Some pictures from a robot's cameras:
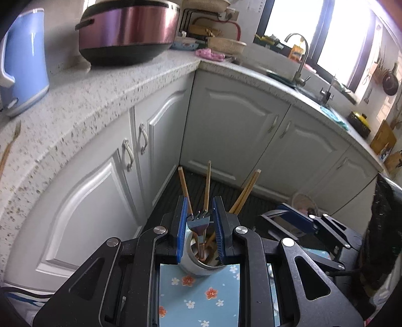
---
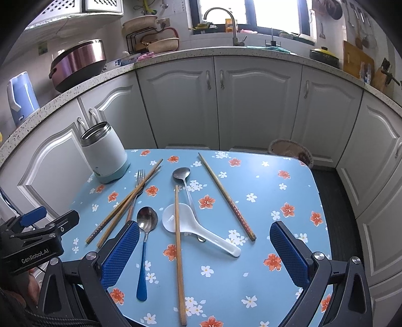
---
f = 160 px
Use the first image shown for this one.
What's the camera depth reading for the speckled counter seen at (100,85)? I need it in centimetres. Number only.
24.2
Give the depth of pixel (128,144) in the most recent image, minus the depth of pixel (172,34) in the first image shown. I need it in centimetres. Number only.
44.4
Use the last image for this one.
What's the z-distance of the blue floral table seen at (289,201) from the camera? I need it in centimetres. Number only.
26.0
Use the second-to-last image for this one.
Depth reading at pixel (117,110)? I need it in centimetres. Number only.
23.1
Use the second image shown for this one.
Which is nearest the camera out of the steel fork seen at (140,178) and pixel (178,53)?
steel fork seen at (140,178)
